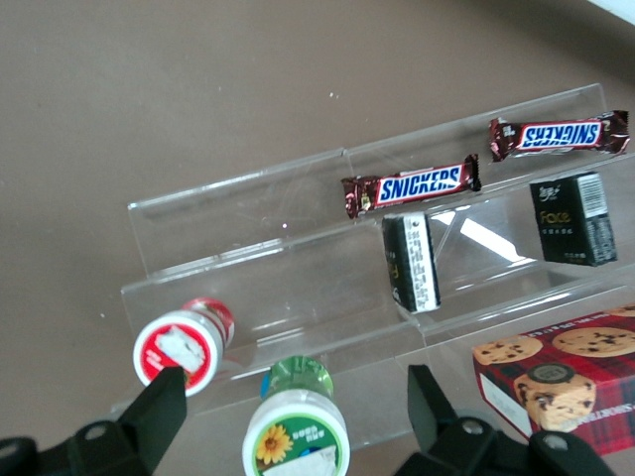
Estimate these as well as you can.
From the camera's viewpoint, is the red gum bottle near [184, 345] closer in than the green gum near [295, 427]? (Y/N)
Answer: N
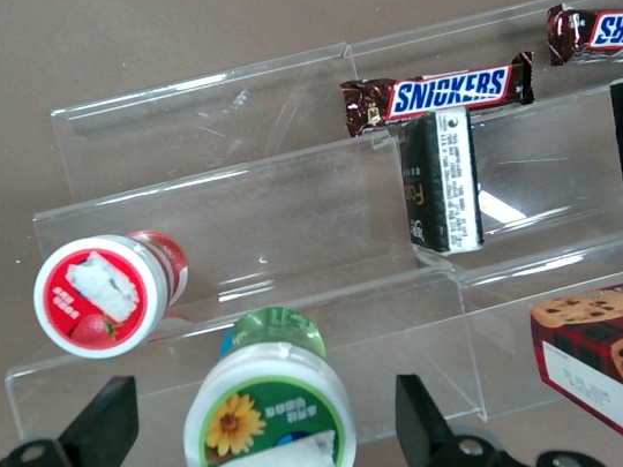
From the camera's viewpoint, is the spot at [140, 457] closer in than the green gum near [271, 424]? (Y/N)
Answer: N
